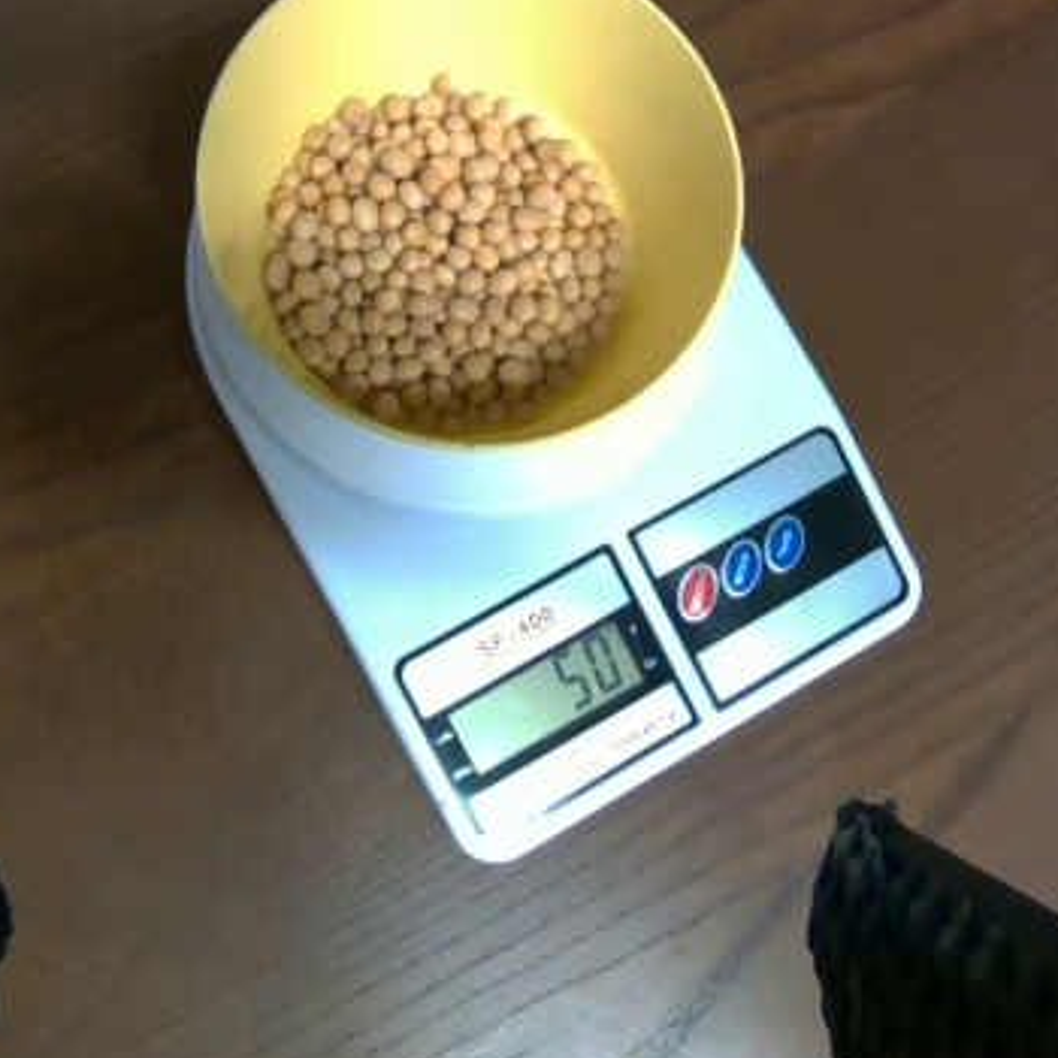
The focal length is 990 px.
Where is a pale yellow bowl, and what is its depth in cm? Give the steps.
Location: (572, 49)
Opposite edges: (201, 217), (742, 217)
Apparent size = 742 − 201 = 541 px
Physical size ≈ 11.7 cm
Depth = focal length × physical size / apparent size = 990 × 11.7 / 541 = 21.4 cm
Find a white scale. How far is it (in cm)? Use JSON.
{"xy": [578, 633], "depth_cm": 26.3}
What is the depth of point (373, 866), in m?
0.27
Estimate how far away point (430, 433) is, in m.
0.24
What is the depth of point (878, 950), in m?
0.09
